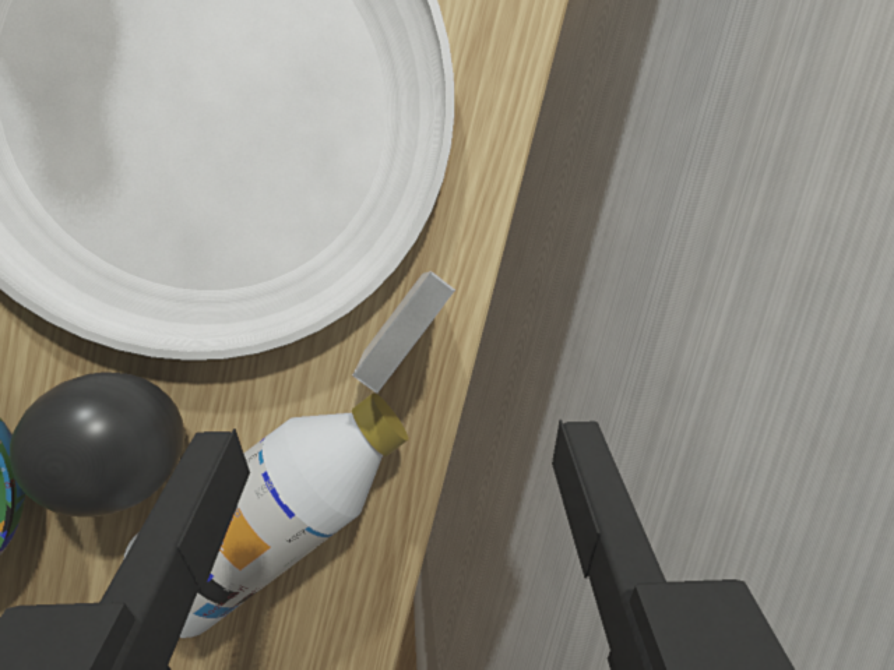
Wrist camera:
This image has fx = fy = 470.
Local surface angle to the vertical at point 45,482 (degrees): 78
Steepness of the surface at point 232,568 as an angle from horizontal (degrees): 11
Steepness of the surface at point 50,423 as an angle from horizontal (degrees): 35
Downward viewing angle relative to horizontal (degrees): 81
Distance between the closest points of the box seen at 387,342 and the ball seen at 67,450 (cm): 9
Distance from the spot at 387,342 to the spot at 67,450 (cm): 14
